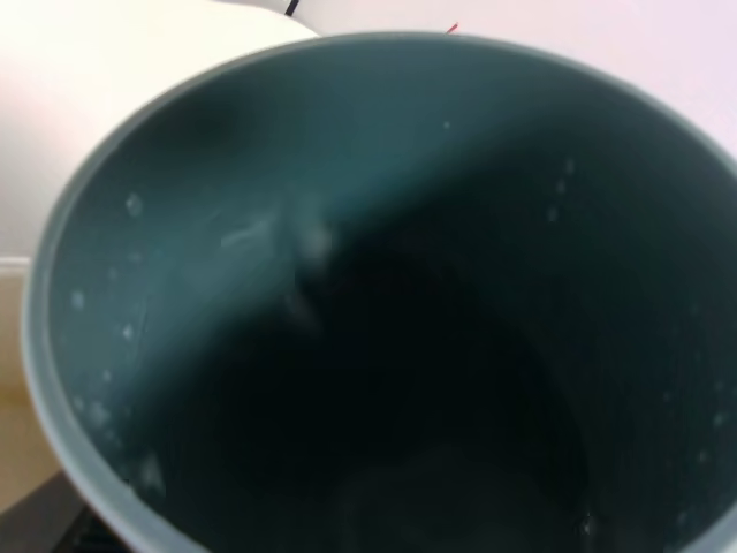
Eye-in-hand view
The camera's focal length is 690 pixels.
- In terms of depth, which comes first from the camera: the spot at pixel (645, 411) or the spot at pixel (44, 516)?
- It's the spot at pixel (44, 516).
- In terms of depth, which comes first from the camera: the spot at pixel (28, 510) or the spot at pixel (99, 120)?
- It's the spot at pixel (28, 510).
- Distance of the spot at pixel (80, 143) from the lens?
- I'd say 27.4 centimeters.
